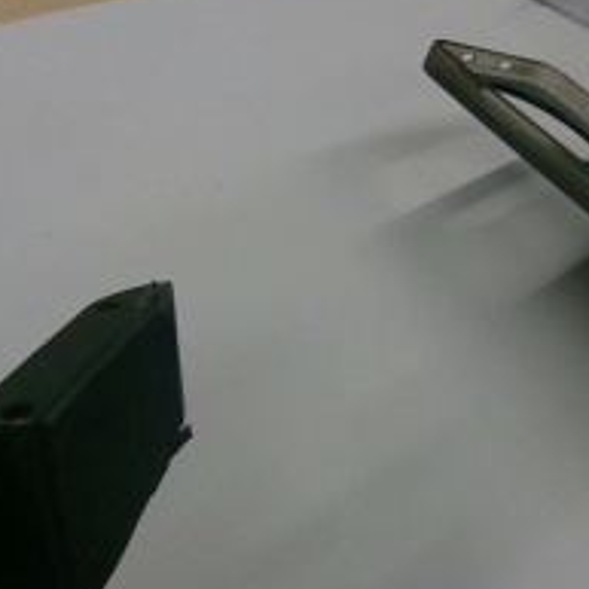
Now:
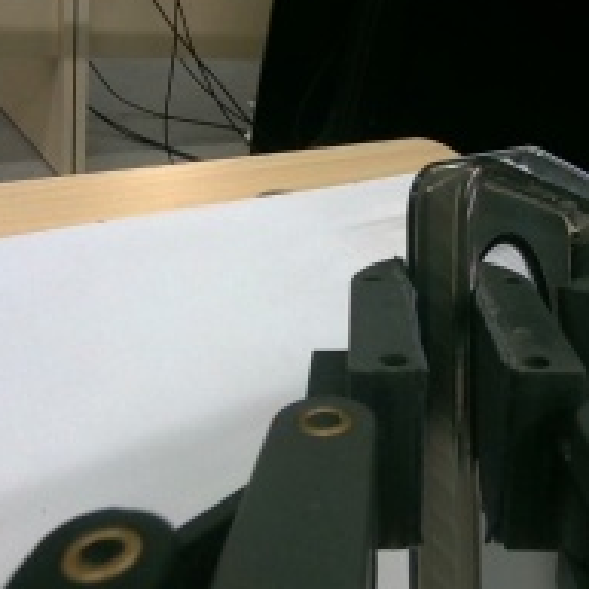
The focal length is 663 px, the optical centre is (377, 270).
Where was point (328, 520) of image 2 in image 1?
on the gripper
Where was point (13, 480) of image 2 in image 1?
[185, 171]
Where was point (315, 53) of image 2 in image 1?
out of view
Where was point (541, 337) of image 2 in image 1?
on the gripper
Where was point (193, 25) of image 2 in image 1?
out of view
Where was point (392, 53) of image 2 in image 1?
out of view
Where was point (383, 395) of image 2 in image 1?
on the gripper
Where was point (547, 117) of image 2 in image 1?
out of view
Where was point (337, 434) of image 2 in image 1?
on the gripper
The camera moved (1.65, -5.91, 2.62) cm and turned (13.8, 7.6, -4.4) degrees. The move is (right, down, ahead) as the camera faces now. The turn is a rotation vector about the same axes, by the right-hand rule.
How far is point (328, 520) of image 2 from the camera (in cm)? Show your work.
Match in image 1: it moves with the camera, so can't triangulate
Estimated depth ≈ 5.7 cm
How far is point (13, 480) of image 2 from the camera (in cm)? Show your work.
Match in image 1: (185, 171)
Lens distortion: small
Corrected for the turn = (185, 171) rotated by (-13.8, -7.6, 4.4) degrees = (90, 312)
Disparity in y = 312 − 480 = -168 px
Pixels from centre = 312 − 270 = 42 px
Depth = (focal length × move down − pixels from centre × move ahead) ÷ disparity = (663 × (-5.91) − 42 × 2.62) ÷ (-168) = (-3918.33 − 110.04) ÷ (-168) = -4028.37 ÷ (-168) = 24.0 cm
